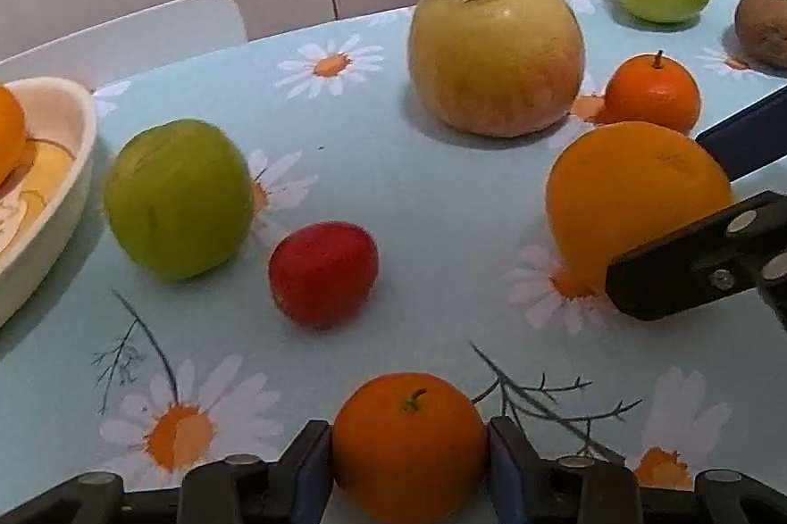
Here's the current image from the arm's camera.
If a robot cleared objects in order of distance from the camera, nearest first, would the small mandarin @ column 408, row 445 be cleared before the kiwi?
yes
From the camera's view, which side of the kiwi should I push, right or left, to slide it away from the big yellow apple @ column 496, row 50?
left
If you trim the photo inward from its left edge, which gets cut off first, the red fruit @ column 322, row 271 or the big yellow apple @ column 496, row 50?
the red fruit
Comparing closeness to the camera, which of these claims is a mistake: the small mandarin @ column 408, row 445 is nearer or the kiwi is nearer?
the kiwi is nearer
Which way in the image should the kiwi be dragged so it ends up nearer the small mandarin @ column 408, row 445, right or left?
left
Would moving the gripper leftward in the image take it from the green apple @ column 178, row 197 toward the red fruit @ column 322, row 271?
no
